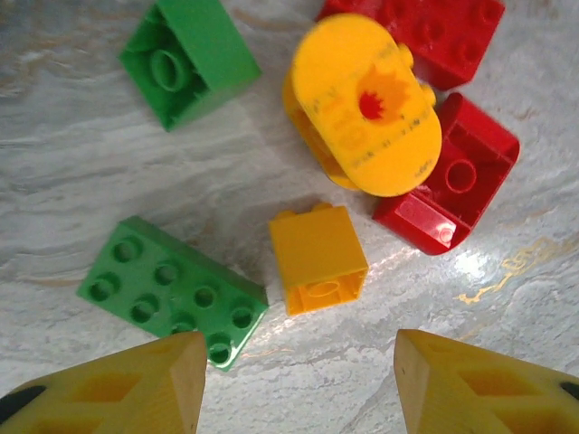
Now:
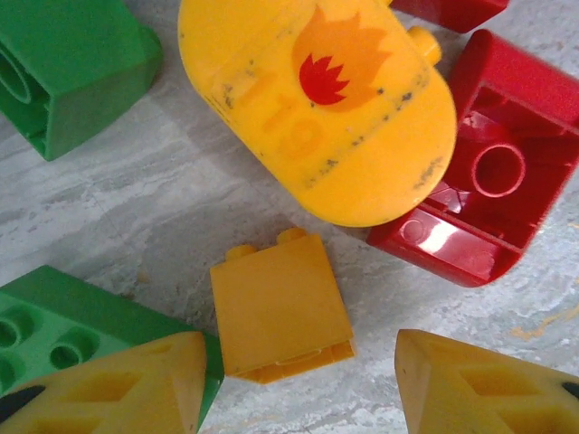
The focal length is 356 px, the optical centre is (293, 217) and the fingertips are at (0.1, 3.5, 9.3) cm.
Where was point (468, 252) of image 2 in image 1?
[438, 227]
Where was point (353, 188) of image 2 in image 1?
[381, 171]
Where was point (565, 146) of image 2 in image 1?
[499, 166]
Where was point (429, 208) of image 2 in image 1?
[418, 194]
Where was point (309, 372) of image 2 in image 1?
[322, 310]
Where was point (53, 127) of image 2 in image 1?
[193, 109]
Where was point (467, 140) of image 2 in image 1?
[443, 155]
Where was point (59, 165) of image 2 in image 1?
[163, 138]
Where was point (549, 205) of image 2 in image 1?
[489, 200]
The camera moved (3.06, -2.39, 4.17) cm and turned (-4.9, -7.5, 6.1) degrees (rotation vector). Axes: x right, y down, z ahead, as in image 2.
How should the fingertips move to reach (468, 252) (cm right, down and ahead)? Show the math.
In image 1: (438, 227)
Lens distortion: small
Without the rotation = (438, 227) rotated by (4.9, 7.5, -6.1) degrees = (495, 177)
Disparity in y = 177 − 252 = -75 px
Pixels from centre = 177 − 217 = -40 px
Depth = (focal length × move down − pixels from centre × move ahead) ÷ disparity = (356 × (-2.39) − (-40) × 4.17) ÷ (-75) = (-850.84 − (-166.8)) ÷ (-75) = -684.04 ÷ (-75) = 9.1 cm
Right of the camera = (x − centre x) × depth ÷ focal length = (468 − 293) × 9.1 ÷ 356 = 4.5 cm
Down from the camera = (y − centre y) × depth ÷ focal length = (252 − 217) × 9.1 ÷ 356 = 0.9 cm
From the fingertips = (right, down, depth) − fingertips = (4.5, 0.9, 9.1) − (0.1, 3.5, 9.3) = (4.4, -2.6, -0.2) cm
Between the fingers? no
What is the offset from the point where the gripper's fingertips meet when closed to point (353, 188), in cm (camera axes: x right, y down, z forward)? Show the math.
In image 1: (381, 171)
Lens distortion: small
Without the rotation = (381, 171) rotated by (4.9, 7.5, -6.1) degrees = (427, 125)
Disparity in x = 427 − 353 = 74 px
Pixels from centre = 427 − 293 = 134 px
Depth = (focal length × move right − pixels from centre × move ahead) ÷ disparity = (356 × 3.06 − 134 × 4.17) ÷ 74 = (1089.36 − 558.78) ÷ 74 = 530.58 ÷ 74 = 7.2 cm
Right of the camera = (x − centre x) × depth ÷ focal length = (353 − 293) × 7.2 ÷ 356 = 1.2 cm
Down from the camera = (y − centre y) × depth ÷ focal length = (188 − 217) × 7.2 ÷ 356 = -0.6 cm
From the fingertips = (right, down, depth) − fingertips = (1.2, -0.6, 7.2) − (0.1, 3.5, 9.3) = (1.1, -4.1, -2.1) cm
Between the fingers? no
